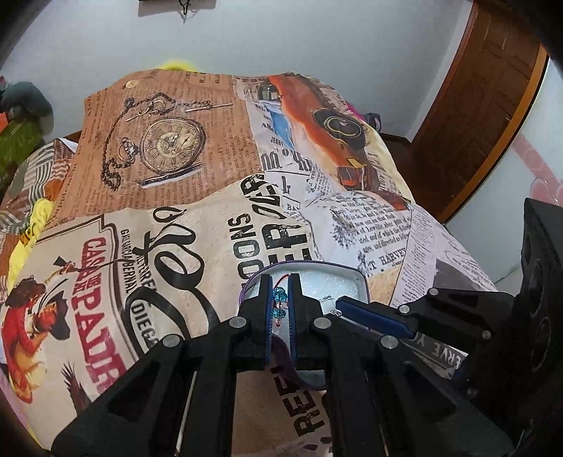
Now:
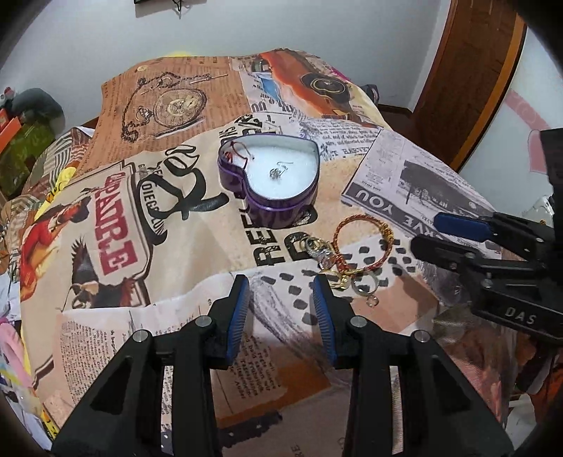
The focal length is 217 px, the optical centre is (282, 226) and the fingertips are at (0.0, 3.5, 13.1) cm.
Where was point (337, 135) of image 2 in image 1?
[374, 233]
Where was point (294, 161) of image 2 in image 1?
[335, 291]
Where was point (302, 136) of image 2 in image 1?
[337, 241]
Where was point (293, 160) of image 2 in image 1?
[333, 291]
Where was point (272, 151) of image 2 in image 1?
[308, 277]
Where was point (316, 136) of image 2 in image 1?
[352, 240]
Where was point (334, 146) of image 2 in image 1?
[371, 252]
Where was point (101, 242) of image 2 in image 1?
[99, 385]
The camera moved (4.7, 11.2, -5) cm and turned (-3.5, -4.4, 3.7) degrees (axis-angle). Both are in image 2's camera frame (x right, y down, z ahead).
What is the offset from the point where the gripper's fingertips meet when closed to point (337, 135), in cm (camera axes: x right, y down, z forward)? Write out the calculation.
In image 1: (374, 233)
Lens distortion: too large to triangulate
Depth by eye ≈ 27.1 cm
Right of the camera ≈ 7.6 cm
Down from the camera ≈ -12.5 cm
From the fingertips = (right, down, depth) - fingertips = (7.6, -12.5, 27.1) - (0.0, 3.5, 13.1) = (7.6, -16.0, 14.0) cm
If I closed now, would that point be between the fingertips? no
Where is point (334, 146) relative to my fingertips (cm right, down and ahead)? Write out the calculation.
In image 1: (371, 252)
Lens distortion: too large to triangulate
Depth by eye ≈ 26.0 cm
Right of the camera ≈ 6.7 cm
Down from the camera ≈ -10.4 cm
From the fingertips = (right, down, depth) - fingertips = (6.7, -10.4, 26.0) - (0.0, 3.5, 13.1) = (6.7, -13.9, 12.9) cm
If I closed now, would that point be between the fingertips? no
